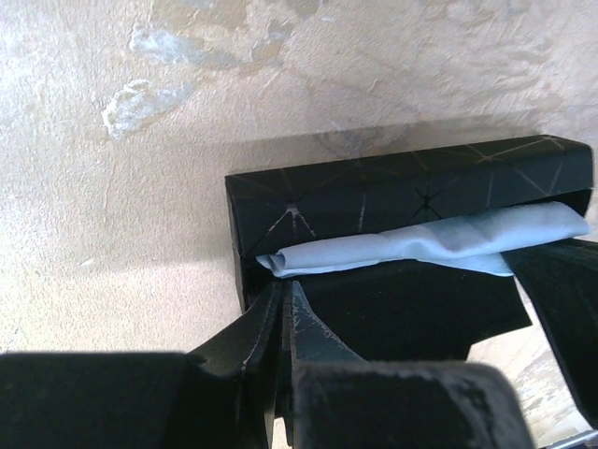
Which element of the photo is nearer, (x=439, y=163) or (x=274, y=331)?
(x=274, y=331)

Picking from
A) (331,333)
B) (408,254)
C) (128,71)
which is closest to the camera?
(331,333)

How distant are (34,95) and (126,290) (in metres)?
0.08

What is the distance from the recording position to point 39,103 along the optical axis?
11.2 centimetres

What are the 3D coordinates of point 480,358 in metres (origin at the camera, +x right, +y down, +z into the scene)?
(0.131, 0.097, 0.268)

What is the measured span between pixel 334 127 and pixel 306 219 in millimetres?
44

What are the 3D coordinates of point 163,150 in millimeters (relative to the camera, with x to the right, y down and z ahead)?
(-51, -28, 130)

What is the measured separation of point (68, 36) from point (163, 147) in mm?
41

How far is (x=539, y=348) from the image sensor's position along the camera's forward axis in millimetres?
288

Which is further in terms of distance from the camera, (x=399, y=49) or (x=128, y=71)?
(x=399, y=49)

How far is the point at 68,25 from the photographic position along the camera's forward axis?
106 millimetres

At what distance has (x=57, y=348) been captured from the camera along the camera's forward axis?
0.507 ft

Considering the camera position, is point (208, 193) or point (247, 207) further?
point (208, 193)

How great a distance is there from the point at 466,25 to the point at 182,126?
0.385 feet

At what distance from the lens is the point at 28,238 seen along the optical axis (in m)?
0.13

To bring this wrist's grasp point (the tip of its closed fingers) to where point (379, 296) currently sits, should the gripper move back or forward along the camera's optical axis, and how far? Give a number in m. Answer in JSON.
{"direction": "forward", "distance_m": 0.021}

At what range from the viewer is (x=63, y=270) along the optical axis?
0.14 m

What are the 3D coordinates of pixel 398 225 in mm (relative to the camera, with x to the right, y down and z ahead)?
(35, -1, 136)

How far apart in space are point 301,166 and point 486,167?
7.4 centimetres

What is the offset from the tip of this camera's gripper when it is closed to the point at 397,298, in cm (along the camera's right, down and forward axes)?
(5.2, 0.9, 2.3)

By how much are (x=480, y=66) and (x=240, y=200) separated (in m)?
0.12

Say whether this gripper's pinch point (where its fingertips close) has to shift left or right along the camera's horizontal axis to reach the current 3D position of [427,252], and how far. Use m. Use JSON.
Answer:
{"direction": "right", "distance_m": 0.055}

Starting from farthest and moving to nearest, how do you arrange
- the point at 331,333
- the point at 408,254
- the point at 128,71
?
1. the point at 408,254
2. the point at 128,71
3. the point at 331,333

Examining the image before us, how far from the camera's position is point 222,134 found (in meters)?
0.13

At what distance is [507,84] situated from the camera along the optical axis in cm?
16.2

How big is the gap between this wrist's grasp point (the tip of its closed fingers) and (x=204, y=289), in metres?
0.04

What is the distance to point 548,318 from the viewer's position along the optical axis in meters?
0.16
